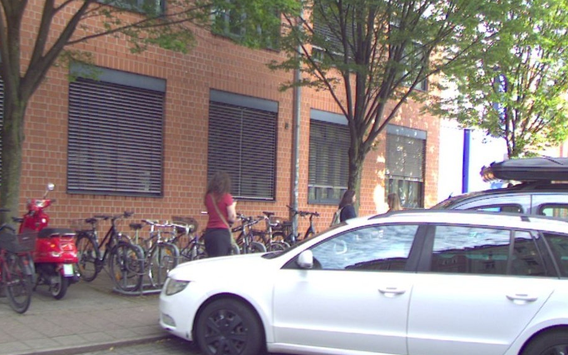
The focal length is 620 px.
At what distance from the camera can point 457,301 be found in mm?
5173

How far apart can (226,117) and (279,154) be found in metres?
1.92

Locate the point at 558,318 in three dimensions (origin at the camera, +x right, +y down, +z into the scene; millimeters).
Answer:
(2097, 1056, 5030)

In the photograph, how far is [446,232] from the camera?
5490 millimetres

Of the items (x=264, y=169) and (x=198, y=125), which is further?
(x=264, y=169)

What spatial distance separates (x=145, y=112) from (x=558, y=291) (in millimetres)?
9971

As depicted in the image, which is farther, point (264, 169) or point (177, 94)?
point (264, 169)

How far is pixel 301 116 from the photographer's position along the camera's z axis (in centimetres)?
1690

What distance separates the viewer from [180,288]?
19.3ft

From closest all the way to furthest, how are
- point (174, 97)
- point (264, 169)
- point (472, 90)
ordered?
point (174, 97)
point (264, 169)
point (472, 90)

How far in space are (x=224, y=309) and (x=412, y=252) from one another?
1.74m

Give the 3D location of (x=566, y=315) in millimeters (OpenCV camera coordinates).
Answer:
(2149, 1029, 5021)

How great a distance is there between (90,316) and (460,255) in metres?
4.03

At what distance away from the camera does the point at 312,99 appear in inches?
679

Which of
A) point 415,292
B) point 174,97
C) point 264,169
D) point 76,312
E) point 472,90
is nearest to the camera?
point 415,292

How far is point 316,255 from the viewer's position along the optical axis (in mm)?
5666

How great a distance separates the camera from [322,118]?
1774 centimetres

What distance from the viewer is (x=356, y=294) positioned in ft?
17.6

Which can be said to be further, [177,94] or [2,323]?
[177,94]

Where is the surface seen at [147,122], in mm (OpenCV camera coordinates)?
(-3319, -1288, 14932)

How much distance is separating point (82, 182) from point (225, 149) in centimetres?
399

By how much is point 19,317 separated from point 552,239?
17.0 ft

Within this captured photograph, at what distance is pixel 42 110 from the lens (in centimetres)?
1148
